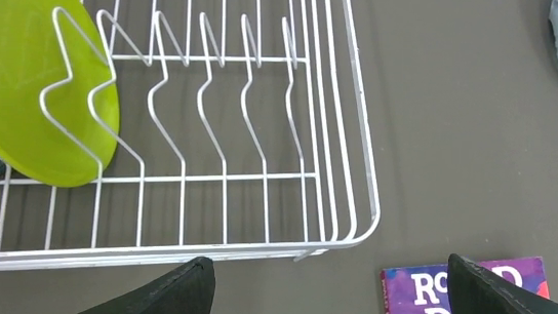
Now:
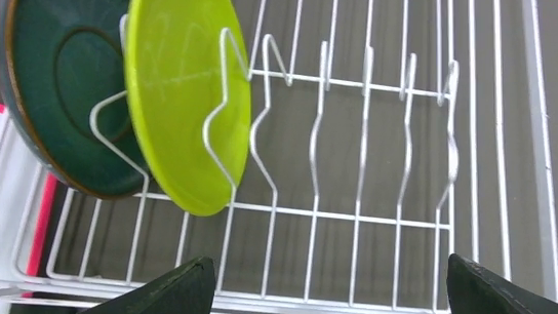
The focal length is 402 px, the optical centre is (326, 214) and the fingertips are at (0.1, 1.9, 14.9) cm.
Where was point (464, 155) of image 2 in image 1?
[317, 116]
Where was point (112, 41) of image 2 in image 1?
out of view
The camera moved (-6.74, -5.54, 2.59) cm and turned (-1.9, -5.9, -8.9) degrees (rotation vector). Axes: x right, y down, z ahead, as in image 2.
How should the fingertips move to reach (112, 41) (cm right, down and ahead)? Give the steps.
Same point in image 1: out of view, so can't triangulate
Depth by eye ≈ 25.0 cm
Right of the camera ≈ -13.5 cm
Down from the camera ≈ -10.9 cm
From the fingertips = (right, down, depth) - fingertips = (-13.5, -10.9, 25.0) - (0.1, 1.9, 14.9) = (-13.6, -12.8, 10.1) cm
Is that point where the fingertips would close? no
